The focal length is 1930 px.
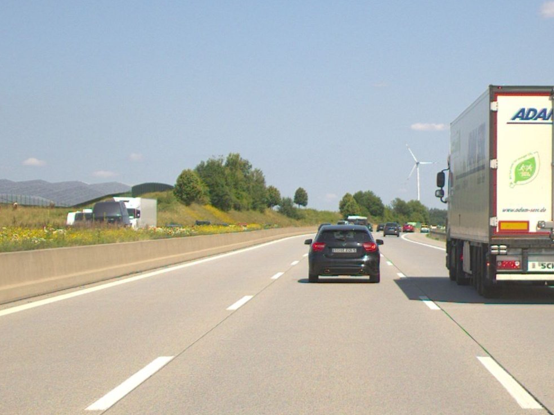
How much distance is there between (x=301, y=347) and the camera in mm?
22294

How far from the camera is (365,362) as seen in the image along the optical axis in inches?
791

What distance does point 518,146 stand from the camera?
112 ft

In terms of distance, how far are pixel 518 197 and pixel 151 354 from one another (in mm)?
14183

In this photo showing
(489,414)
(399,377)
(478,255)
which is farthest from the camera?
(478,255)

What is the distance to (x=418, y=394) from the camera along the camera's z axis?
16482 mm

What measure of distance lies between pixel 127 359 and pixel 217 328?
6.05 meters

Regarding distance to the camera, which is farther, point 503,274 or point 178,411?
point 503,274

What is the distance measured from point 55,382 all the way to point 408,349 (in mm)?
5789

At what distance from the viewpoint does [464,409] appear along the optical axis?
1521 cm

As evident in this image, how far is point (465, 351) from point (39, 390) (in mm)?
6384

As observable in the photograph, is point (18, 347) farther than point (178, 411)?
Yes

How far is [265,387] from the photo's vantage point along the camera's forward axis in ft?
56.1

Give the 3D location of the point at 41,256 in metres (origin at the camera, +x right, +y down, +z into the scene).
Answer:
(-4.58, 0.96, 37.78)

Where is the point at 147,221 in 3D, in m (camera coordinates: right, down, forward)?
(-4.21, 0.45, 62.81)

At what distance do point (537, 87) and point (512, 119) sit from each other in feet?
2.78

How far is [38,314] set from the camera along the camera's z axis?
2988cm

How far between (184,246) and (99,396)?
50.2m

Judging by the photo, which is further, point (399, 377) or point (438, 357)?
point (438, 357)

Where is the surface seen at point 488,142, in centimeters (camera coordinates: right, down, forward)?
(448, -138, 4075)

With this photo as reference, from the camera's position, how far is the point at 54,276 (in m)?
39.0

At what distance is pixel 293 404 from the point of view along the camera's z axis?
15423 mm

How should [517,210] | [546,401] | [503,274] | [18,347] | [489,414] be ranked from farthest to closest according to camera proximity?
[503,274] > [517,210] > [18,347] > [546,401] > [489,414]
